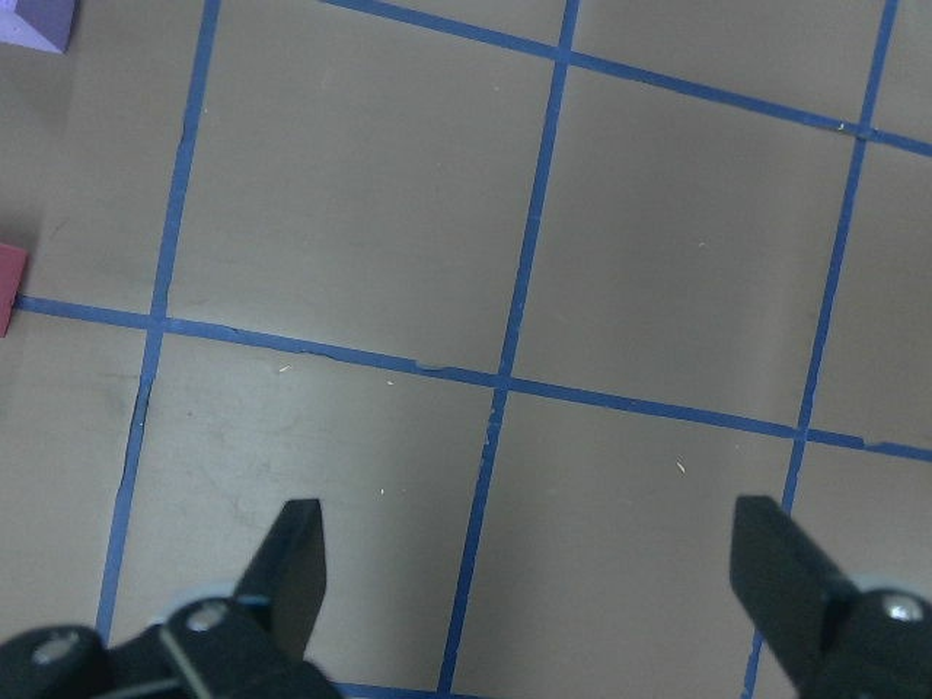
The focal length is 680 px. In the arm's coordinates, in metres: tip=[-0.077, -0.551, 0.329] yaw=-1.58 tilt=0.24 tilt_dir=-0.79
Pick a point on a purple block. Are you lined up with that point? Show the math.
Purple block: at (31, 25)
Where the gripper would land: (426, 388)
Gap right in the image ~ -0.234 m
Gap up in the image ~ 0.226 m
Image right, in the arm's axes = (cos(yaw), sin(yaw)) = (cos(-1.58), sin(-1.58)) = (-0.009, -1.000)
Image up, in the arm's axes = (-sin(yaw), cos(yaw)) = (1.000, -0.009)
Move = gap right * image right + gap up * image up = -0.234 * (-0.009, -1.000) + 0.226 * (1.000, -0.009) = (0.228, 0.232) m
Goal = tip + move = (-0.077, -0.551) + (0.228, 0.232) = (0.151, -0.319) m
Distance to move = sqrt(0.228**2 + 0.232**2) = 0.325 m
Lined up (within 0.02 m)? 0.325 >= 0.02, so no
